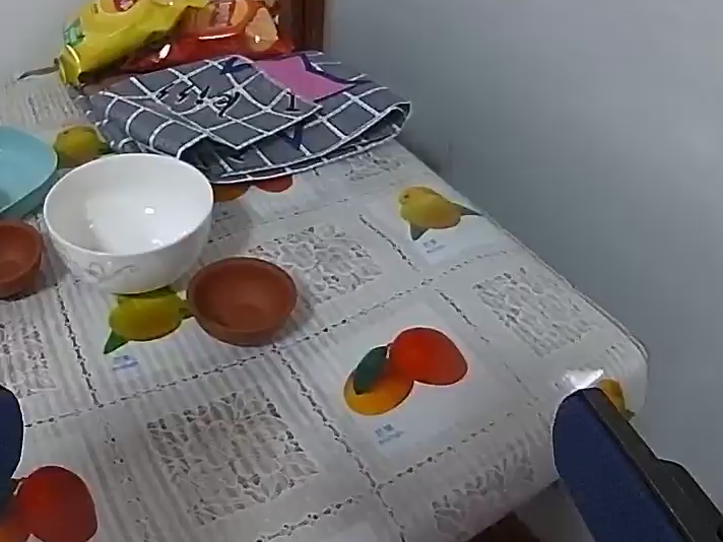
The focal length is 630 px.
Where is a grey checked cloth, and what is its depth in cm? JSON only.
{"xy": [222, 117], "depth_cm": 59.0}
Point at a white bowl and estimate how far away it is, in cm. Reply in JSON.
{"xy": [126, 221], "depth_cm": 47.9}
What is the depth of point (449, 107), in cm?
72.6
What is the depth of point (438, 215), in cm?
51.2
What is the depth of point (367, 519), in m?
0.308
